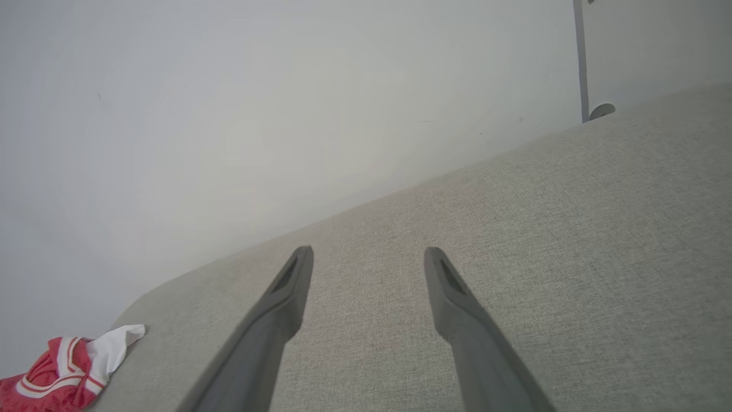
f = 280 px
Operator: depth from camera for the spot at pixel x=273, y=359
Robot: Maybe 7.6 centimetres.
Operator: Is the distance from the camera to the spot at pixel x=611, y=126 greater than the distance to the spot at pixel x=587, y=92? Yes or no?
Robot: No
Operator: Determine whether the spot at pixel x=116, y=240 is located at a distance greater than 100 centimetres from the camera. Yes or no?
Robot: No
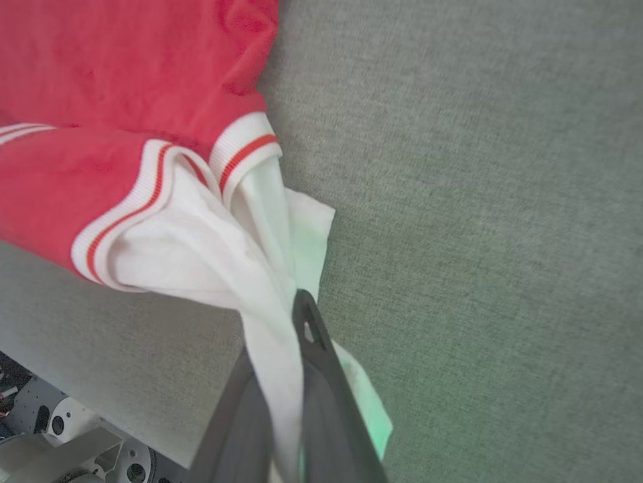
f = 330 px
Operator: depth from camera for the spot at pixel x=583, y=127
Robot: Maybe 14.2 centimetres.
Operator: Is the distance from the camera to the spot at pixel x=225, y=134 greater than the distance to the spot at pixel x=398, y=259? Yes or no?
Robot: No
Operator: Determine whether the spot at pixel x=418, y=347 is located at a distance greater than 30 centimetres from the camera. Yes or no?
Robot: No
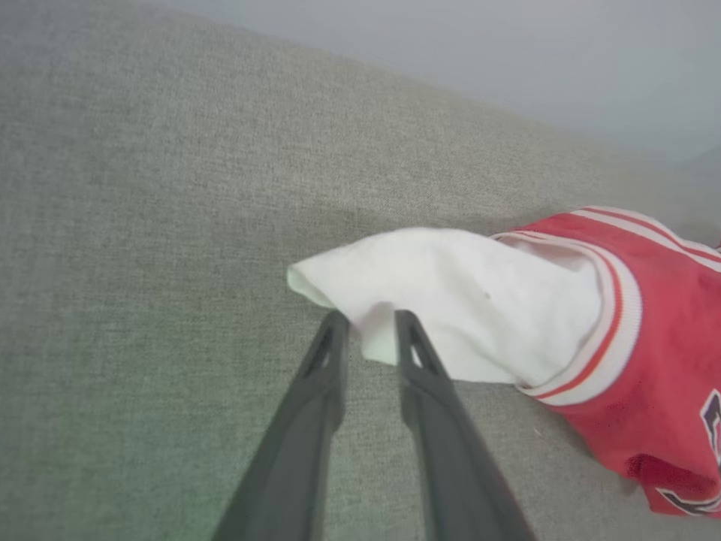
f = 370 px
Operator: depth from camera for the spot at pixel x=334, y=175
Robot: Maybe 19.3 centimetres.
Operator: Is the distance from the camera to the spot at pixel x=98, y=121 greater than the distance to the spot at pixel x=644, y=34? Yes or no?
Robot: No
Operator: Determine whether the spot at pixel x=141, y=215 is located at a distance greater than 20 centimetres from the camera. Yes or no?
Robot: No
